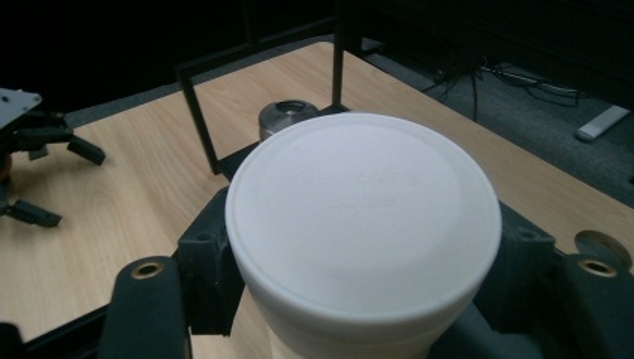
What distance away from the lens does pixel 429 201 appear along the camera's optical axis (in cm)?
7.3

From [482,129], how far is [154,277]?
0.460 m

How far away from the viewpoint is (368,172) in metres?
0.079

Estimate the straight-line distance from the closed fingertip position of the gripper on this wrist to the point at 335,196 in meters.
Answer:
0.038

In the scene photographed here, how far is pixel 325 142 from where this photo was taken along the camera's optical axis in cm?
8.7

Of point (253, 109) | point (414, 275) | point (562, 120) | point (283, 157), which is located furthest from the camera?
point (562, 120)

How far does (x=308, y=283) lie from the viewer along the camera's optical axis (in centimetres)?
6.1

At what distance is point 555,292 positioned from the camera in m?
0.066

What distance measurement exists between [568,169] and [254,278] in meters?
1.635

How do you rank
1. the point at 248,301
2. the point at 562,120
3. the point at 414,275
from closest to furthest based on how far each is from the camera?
the point at 414,275, the point at 248,301, the point at 562,120

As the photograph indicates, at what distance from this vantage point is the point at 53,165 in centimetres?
37.7

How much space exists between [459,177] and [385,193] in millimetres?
19

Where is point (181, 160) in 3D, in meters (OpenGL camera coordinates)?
(-0.160, 0.022, -0.386)

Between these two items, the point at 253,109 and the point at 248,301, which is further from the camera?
the point at 253,109

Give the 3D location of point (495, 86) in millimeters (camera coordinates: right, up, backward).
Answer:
(983, 512, -1774)

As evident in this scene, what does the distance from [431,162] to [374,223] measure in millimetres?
24

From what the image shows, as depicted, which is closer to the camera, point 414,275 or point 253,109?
point 414,275

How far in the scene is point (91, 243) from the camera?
306 millimetres

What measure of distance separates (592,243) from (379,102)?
0.298m

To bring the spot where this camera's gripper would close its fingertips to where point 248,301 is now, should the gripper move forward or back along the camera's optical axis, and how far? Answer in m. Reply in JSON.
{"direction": "forward", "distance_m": 0.157}

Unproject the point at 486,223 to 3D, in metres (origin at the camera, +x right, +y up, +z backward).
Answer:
(0.036, -0.009, -0.069)

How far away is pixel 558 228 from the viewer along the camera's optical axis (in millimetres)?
325

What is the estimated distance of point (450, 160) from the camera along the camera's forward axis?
8.1cm

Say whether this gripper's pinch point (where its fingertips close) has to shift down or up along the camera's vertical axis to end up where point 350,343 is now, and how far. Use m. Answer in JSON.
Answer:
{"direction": "down", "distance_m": 0.024}

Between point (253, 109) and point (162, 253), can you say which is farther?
point (253, 109)

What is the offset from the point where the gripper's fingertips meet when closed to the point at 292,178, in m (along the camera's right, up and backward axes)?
(-0.015, 0.007, 0.034)
